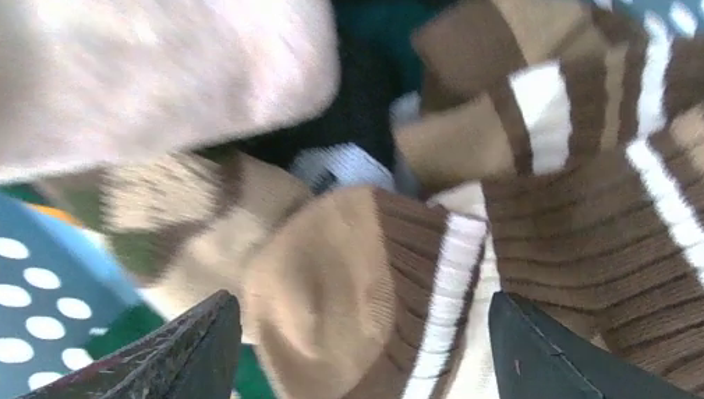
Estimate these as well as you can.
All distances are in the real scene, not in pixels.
the spot at (209,332) to the spot at (322,46) straight line - 7.2cm
direct distance the spot at (179,218)–the spot at (244,50) - 4.1cm
estimated depth of the spot at (126,145) - 13.3cm
more distant: the spot at (491,165) or the spot at (244,50) - The spot at (491,165)
